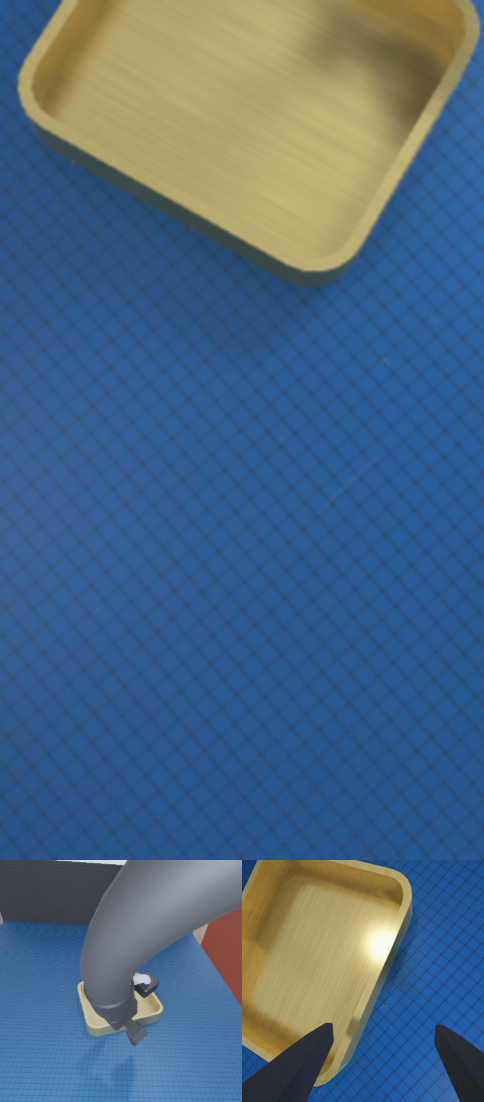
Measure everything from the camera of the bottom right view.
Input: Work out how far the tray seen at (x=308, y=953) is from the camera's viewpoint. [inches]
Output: Somewhere near 8 in.
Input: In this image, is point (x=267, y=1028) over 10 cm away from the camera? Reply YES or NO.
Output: YES
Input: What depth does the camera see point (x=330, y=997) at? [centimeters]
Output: It's about 18 cm away.
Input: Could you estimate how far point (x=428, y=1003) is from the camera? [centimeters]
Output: Depth: 15 cm.
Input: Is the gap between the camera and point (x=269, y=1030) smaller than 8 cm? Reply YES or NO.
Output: NO
